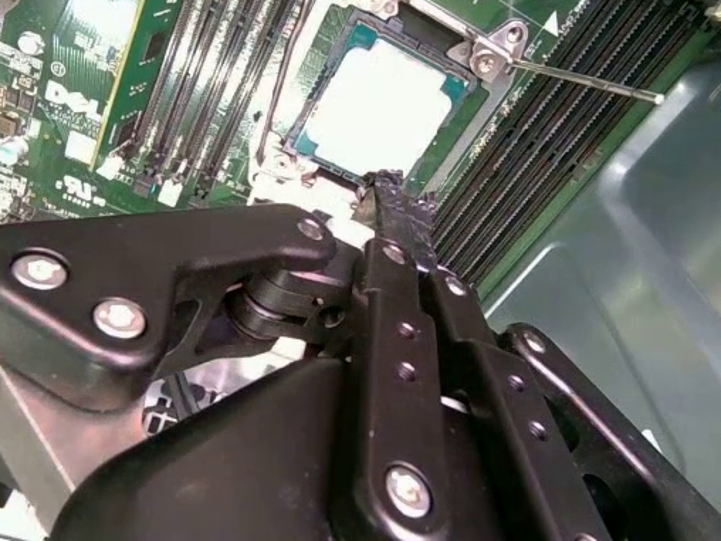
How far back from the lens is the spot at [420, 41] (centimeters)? 19.3
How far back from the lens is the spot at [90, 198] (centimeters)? 23.1
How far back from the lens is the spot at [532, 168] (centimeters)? 22.3
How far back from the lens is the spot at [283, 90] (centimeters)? 20.2
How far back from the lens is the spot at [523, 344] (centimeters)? 11.7
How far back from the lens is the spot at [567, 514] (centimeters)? 7.1
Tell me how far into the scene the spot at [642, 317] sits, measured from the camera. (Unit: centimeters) 18.3
